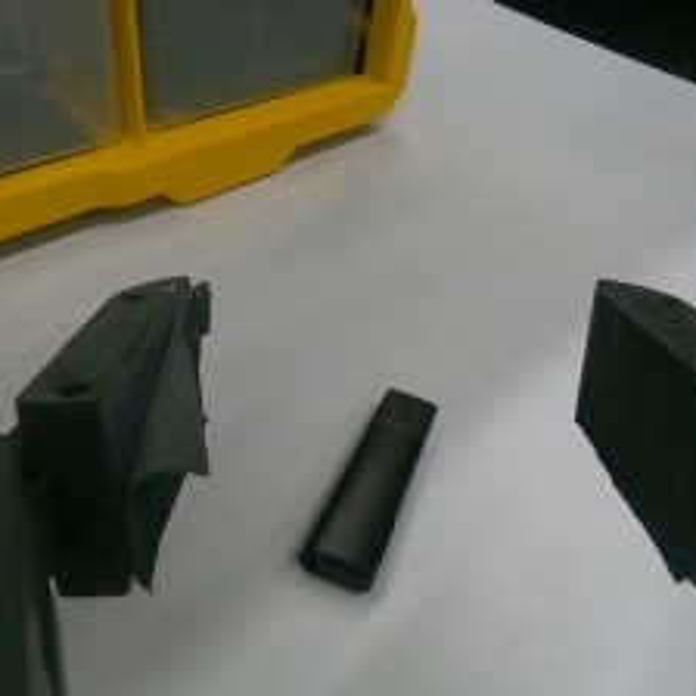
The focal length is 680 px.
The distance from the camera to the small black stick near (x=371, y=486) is 16.7 centimeters.
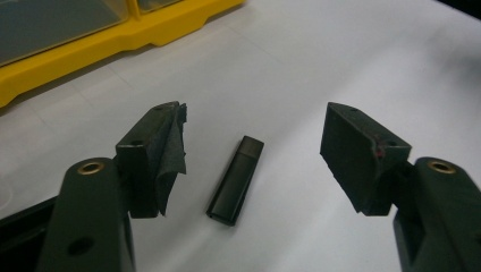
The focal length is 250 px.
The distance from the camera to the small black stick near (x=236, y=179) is 15.2 centimeters.
